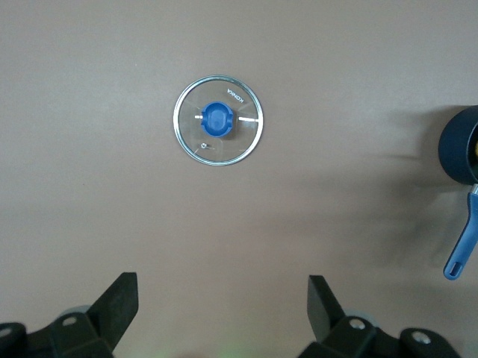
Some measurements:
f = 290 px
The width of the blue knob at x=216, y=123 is 5.3 centimetres.
